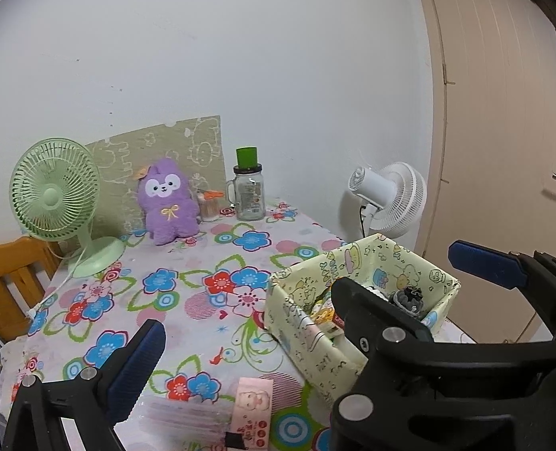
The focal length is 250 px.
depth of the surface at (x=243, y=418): 190 millimetres.
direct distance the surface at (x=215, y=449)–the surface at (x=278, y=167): 743 millimetres.
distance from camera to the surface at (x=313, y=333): 195 millimetres.
